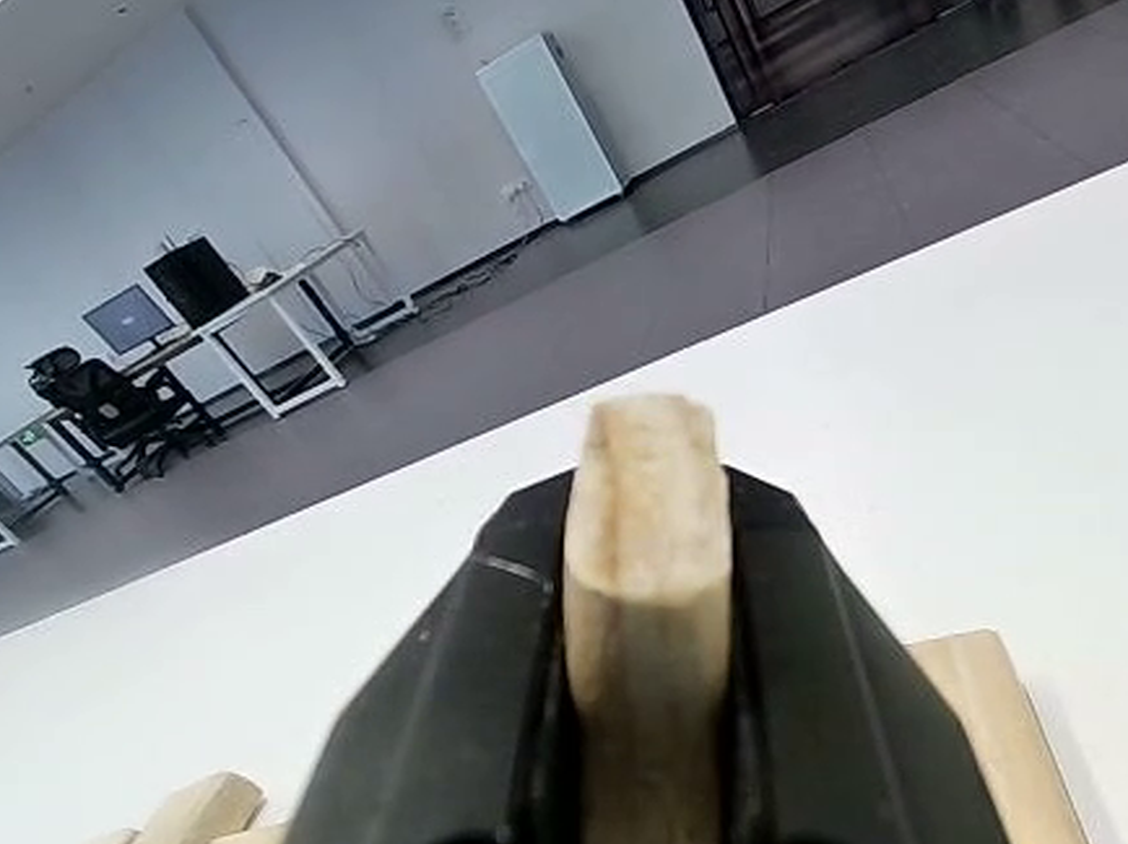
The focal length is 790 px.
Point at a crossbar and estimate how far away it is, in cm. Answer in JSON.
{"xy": [645, 624], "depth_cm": 6.1}
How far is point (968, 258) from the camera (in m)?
0.382
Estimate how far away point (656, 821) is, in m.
0.064
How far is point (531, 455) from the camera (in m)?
0.454
